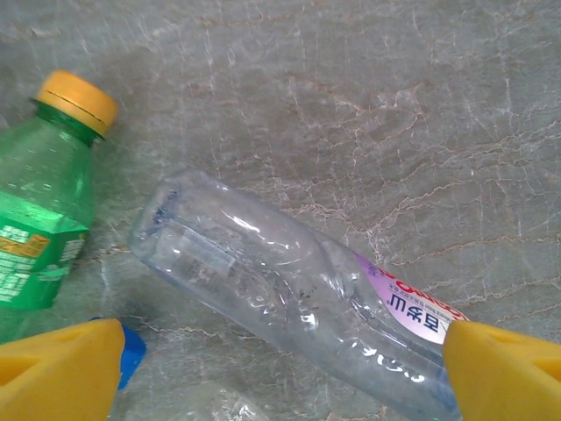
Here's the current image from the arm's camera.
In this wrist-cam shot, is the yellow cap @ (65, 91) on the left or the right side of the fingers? Left
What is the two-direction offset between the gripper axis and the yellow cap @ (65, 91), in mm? Left: 93 mm; up: 54 mm
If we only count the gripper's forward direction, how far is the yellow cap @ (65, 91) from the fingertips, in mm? 82 mm
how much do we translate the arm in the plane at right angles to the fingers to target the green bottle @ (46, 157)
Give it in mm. Left: 97 mm; up: 30 mm
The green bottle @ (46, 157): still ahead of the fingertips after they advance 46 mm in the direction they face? Yes
